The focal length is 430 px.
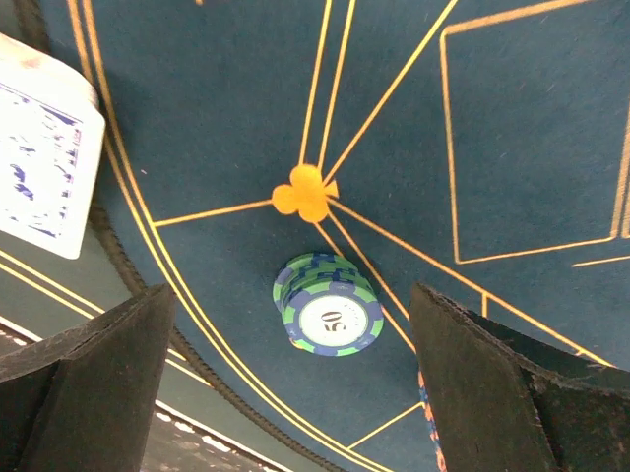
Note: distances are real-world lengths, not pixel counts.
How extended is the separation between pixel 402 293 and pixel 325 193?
0.06 metres

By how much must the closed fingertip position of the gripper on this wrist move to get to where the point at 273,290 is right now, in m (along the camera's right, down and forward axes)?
(-0.009, -0.005, 0.036)

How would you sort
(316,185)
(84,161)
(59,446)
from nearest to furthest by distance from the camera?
(59,446), (84,161), (316,185)

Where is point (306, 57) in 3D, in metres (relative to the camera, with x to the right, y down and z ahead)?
(-0.003, -0.058, 0.138)

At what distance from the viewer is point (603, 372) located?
0.265ft

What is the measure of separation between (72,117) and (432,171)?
12.2 cm

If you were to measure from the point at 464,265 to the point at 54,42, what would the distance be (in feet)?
0.56

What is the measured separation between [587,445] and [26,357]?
9.8 cm

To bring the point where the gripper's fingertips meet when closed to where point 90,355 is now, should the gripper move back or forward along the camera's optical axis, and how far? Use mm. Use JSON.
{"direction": "back", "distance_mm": 64}

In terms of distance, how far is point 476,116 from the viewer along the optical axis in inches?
5.79

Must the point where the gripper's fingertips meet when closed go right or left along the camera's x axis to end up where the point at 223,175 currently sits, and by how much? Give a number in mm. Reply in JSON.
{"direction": "left", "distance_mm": 25}

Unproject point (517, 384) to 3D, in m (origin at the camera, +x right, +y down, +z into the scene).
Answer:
(0.038, 0.028, 0.082)

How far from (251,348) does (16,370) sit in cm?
14.0

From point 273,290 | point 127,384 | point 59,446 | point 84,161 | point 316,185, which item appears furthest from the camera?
point 273,290

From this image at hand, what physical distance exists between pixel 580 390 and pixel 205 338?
16.9cm

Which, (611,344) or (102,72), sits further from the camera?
(611,344)

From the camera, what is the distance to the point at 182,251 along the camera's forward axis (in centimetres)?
17.8

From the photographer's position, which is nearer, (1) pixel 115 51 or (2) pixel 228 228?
(1) pixel 115 51

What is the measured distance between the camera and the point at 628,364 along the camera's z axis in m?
0.20

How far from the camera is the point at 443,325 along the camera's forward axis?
11.9cm

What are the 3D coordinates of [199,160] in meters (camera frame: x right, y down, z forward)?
(-0.043, -0.028, 0.157)

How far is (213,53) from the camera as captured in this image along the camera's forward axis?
13.8 cm

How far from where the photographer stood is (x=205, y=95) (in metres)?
0.14

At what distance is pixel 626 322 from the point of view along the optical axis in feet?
0.63

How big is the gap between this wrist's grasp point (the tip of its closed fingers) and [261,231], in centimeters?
4.1

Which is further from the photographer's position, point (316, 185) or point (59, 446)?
point (316, 185)

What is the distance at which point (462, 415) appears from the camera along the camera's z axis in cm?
10.7
